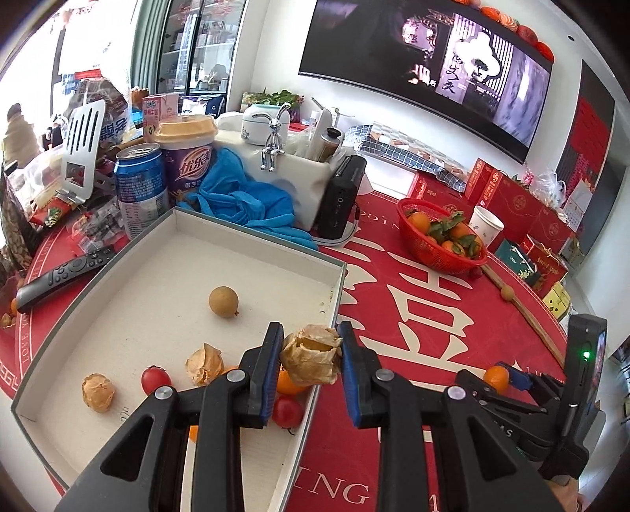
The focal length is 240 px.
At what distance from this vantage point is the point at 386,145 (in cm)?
131.6

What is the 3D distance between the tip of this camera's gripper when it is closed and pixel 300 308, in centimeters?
9.7

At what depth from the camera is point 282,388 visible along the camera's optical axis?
0.146 metres

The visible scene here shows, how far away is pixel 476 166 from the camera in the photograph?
120.6cm

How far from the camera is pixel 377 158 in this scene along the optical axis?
1.406 metres

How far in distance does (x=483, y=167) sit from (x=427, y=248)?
137.1 centimetres

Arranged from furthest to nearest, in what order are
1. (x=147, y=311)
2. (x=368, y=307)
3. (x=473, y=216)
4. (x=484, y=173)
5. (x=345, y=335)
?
1. (x=484, y=173)
2. (x=473, y=216)
3. (x=368, y=307)
4. (x=147, y=311)
5. (x=345, y=335)

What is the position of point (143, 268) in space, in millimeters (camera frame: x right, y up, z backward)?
(-176, 1, -214)

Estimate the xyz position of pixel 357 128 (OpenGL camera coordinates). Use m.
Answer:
(0.329, 0.956, -1.422)

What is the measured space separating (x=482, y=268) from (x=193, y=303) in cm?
45.3

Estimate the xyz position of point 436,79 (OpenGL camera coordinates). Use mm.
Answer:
(878, 1307, -1110)

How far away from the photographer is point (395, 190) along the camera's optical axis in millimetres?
1553

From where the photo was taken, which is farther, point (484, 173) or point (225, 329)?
point (484, 173)

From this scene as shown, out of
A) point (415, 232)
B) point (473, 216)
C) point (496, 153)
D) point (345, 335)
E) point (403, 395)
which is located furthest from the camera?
point (496, 153)

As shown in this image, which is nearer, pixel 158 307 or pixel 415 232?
pixel 158 307

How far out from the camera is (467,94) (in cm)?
108.0

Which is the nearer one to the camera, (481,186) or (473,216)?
(473,216)

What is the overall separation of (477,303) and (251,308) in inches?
12.40

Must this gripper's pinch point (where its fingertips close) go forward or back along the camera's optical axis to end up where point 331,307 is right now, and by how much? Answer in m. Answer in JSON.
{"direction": "forward", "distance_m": 0.084}

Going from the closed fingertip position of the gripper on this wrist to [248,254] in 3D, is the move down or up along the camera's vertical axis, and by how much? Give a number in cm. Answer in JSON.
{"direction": "up", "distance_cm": 5.1}

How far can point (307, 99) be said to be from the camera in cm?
152.5

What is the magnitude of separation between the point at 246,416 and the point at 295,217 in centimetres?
27.0

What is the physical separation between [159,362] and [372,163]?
1.650m

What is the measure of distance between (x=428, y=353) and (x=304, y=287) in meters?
0.148

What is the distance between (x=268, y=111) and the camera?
0.761ft

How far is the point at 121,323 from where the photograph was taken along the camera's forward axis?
0.165 m

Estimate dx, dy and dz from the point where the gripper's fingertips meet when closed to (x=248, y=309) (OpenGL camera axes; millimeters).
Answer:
(-55, -2, -83)
